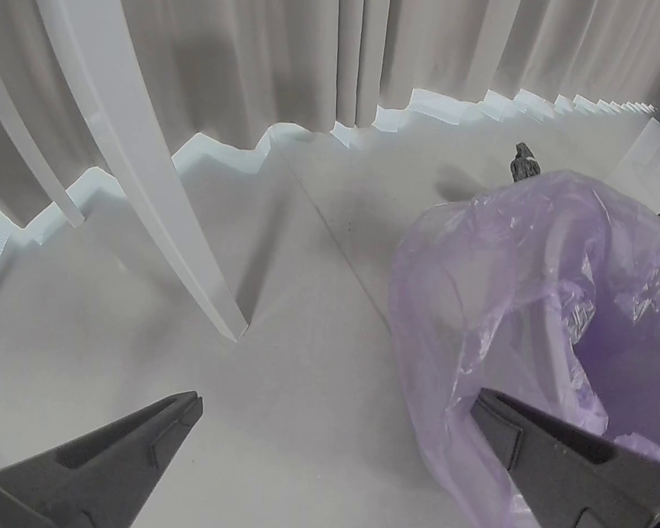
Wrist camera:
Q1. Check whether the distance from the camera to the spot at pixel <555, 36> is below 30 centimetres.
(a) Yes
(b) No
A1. b

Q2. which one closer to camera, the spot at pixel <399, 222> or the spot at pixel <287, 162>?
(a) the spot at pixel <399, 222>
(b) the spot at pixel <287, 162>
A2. a

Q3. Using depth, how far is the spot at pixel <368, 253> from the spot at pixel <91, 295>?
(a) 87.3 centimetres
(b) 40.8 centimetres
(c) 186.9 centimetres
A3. b

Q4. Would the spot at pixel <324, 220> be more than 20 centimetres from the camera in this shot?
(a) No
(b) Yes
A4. b

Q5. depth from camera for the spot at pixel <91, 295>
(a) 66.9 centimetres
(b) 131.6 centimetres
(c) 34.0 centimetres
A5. c

